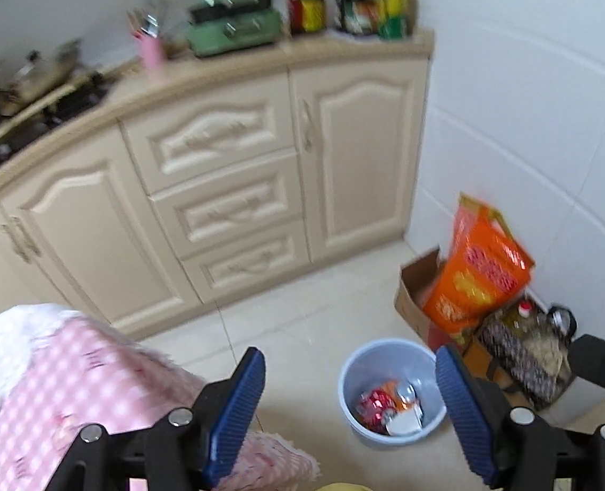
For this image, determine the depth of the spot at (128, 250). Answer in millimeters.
823mm
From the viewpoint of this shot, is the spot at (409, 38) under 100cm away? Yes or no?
yes
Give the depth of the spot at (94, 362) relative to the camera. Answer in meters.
0.245m
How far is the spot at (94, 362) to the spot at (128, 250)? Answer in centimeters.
65.4cm
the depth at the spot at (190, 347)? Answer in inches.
41.1in
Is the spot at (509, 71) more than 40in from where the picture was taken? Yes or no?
no
